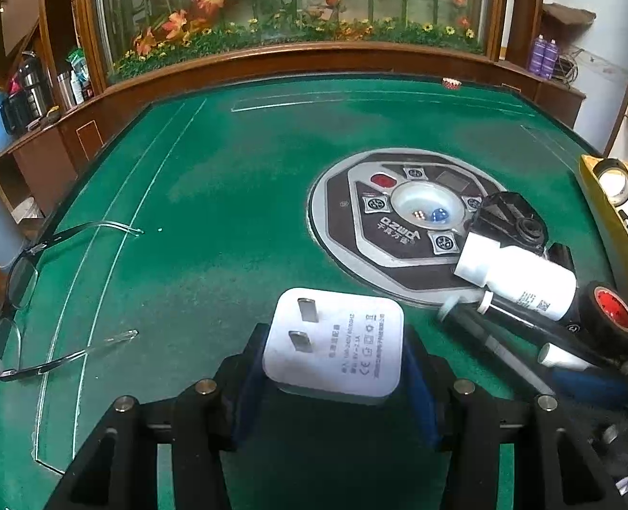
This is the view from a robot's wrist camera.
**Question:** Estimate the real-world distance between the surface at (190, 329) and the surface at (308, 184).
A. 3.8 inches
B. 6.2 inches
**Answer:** B

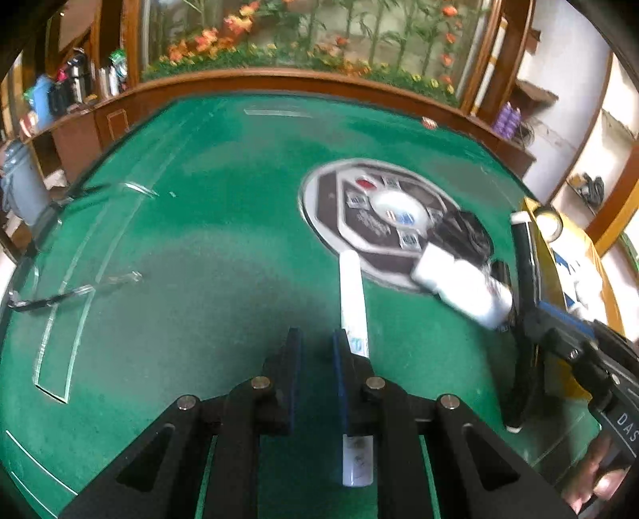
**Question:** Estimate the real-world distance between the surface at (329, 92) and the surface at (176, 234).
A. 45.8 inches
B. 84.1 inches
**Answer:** A

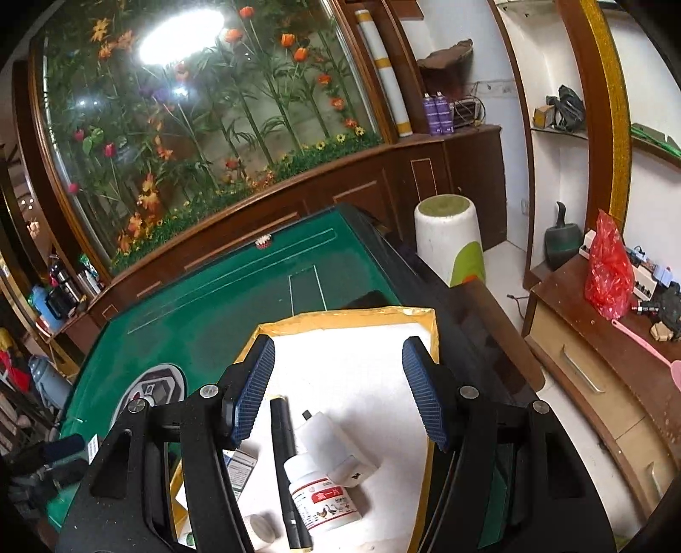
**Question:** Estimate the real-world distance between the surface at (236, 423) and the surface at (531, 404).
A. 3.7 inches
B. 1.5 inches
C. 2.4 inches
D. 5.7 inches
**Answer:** A

